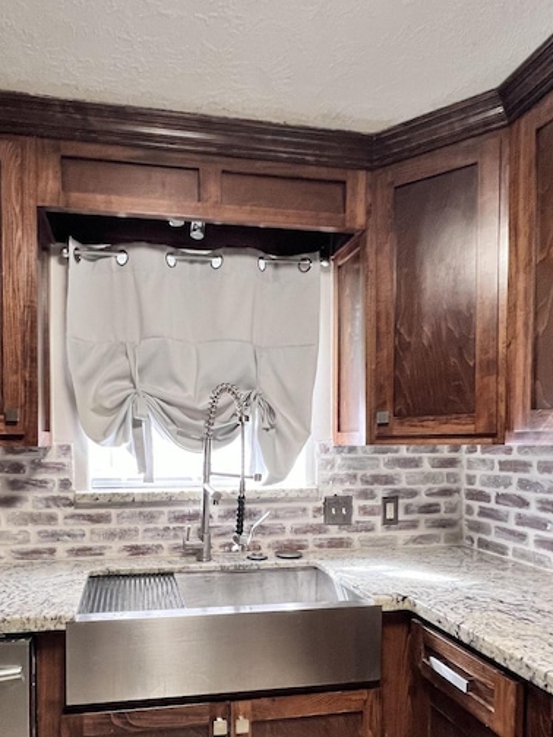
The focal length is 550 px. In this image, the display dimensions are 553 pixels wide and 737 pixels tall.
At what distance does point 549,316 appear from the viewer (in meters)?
1.67

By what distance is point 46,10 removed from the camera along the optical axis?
1442 millimetres

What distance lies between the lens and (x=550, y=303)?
167 cm

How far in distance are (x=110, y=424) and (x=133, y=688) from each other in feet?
3.19

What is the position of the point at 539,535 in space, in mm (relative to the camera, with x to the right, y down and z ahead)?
(903, 597, 1956)

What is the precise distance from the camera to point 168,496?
6.65ft

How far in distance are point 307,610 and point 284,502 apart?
2.24 ft

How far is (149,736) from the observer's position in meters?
1.34

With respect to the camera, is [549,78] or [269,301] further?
[269,301]

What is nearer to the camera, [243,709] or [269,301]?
[243,709]

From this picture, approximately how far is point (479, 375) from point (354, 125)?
0.92 metres

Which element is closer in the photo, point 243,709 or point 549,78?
point 243,709

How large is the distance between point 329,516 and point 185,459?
63cm

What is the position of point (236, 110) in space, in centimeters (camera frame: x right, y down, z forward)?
(-14, -78, 190)

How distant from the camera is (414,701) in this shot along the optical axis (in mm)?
1554

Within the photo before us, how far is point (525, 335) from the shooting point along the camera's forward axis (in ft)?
5.77

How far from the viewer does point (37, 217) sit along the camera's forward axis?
1770mm

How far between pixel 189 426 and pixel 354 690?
3.57 ft

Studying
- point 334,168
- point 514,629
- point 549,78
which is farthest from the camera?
point 334,168

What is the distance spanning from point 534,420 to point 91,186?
1520 millimetres

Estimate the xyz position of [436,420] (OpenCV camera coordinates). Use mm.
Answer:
(521, 190, 1901)

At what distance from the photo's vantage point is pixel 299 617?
4.86 feet

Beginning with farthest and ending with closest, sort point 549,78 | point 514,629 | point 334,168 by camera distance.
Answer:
1. point 334,168
2. point 549,78
3. point 514,629
